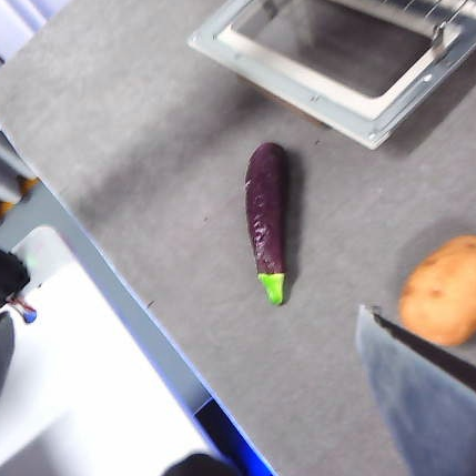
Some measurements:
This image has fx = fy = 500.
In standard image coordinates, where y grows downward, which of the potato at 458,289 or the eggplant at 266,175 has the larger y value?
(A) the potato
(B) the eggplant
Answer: A
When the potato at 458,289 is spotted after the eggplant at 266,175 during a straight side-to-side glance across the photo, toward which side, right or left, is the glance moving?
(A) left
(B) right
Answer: B
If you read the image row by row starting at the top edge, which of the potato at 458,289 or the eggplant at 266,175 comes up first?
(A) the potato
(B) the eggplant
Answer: B
